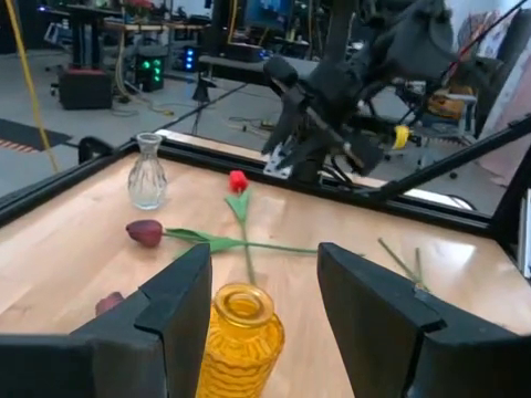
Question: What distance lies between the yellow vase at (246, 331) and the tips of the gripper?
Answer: 0.167 m

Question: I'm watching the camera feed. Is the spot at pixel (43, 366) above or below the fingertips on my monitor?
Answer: Below

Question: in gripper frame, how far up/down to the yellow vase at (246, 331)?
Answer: 0.120 m down

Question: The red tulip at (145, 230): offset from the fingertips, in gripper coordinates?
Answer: 0.122 m left / 0.138 m down / 0.329 m forward

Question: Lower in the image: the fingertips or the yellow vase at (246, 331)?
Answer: The yellow vase at (246, 331)

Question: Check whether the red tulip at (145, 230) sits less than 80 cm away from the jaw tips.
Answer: Yep

